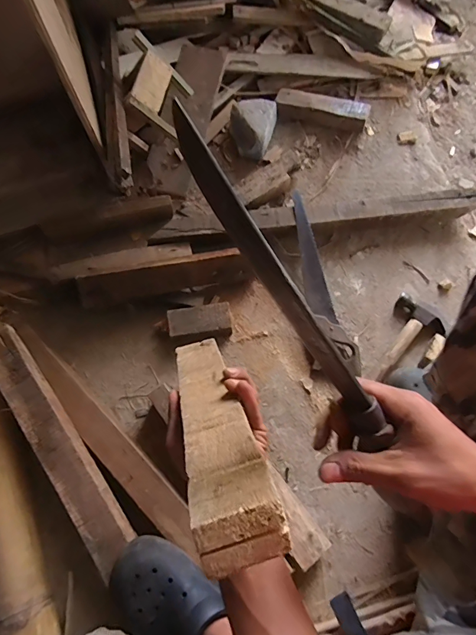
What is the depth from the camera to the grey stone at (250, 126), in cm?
96.0
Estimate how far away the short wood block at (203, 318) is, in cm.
80.1
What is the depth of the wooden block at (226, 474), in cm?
38.0
